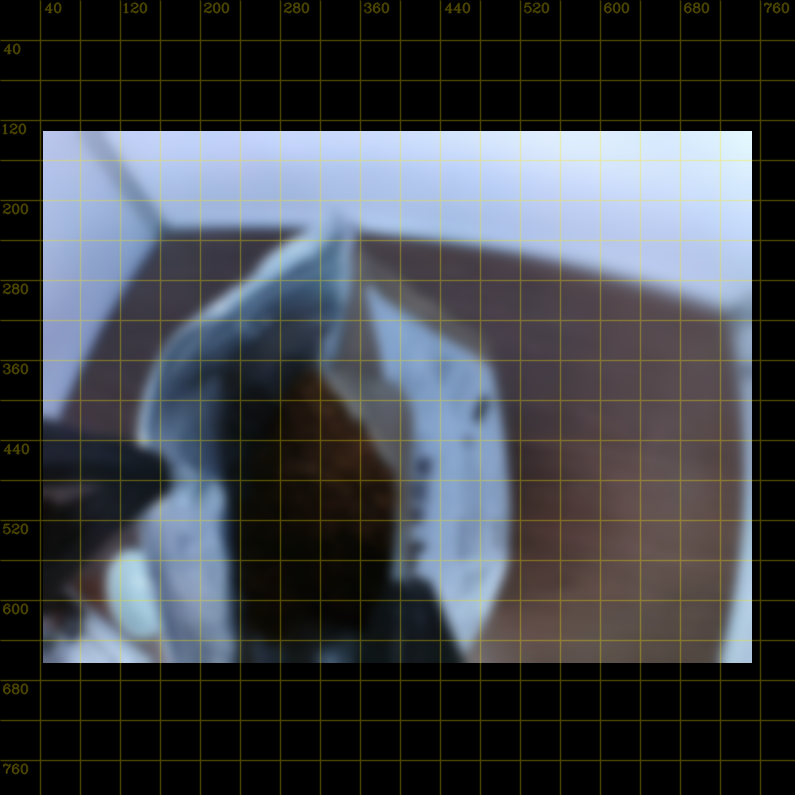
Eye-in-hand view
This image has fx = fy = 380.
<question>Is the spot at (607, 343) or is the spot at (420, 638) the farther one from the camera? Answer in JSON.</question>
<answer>{"answer": "spot at (607, 343)"}</answer>
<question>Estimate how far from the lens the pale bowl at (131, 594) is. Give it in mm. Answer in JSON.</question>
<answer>{"answer_mm": 337}</answer>
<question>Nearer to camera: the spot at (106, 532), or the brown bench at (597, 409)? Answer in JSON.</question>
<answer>{"answer": "spot at (106, 532)"}</answer>
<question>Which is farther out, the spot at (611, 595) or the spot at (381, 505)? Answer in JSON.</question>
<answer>{"answer": "spot at (611, 595)"}</answer>
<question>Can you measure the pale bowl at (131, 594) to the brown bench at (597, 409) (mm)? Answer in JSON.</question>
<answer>{"answer_mm": 621}</answer>
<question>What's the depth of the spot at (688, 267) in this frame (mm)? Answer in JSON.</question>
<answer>{"answer_mm": 439}</answer>
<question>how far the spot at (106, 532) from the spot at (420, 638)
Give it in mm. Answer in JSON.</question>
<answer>{"answer_mm": 110}</answer>
